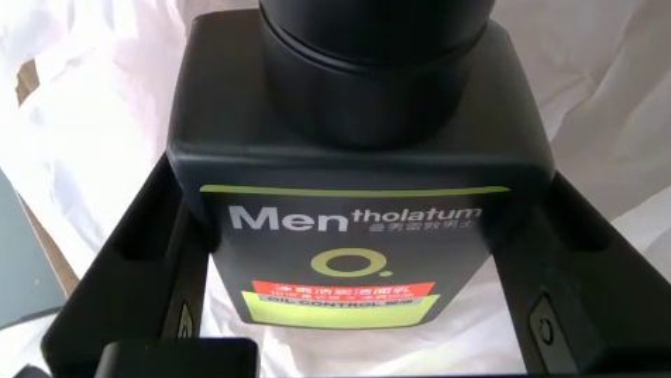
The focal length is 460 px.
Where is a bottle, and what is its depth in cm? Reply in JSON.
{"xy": [361, 157], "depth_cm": 7.8}
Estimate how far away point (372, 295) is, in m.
0.12
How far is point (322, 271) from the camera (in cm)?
11.0
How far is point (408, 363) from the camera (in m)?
0.18
